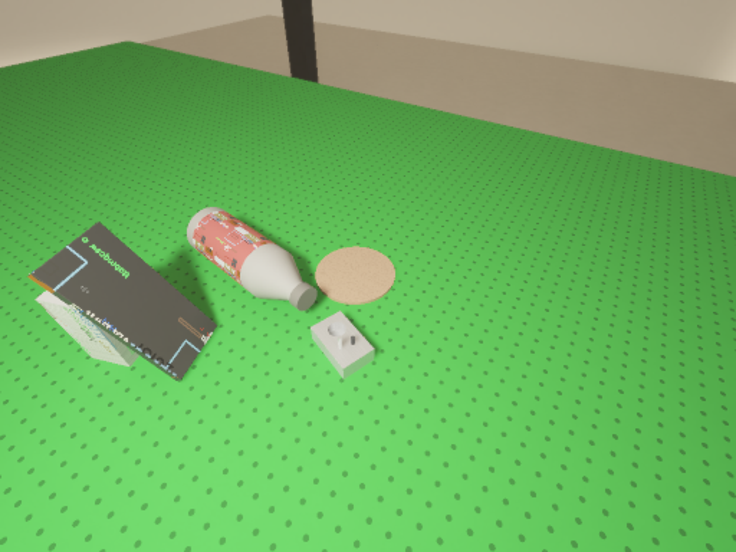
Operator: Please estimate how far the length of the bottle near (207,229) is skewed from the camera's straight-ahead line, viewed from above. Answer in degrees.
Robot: 50 degrees
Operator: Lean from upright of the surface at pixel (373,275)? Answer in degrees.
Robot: 90 degrees
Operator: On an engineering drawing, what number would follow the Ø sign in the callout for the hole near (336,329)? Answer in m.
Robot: 0.019 m
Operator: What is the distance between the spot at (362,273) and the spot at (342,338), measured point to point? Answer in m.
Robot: 0.117 m
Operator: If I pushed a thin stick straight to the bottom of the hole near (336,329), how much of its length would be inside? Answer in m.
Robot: 0.014 m
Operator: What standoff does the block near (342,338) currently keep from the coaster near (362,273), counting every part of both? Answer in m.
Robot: 0.028 m
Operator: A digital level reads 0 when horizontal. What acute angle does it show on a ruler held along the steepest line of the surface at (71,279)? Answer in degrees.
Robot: 59 degrees
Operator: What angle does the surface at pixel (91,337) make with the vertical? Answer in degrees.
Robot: 0 degrees
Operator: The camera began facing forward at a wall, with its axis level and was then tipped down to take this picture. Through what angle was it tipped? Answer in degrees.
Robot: 45 degrees
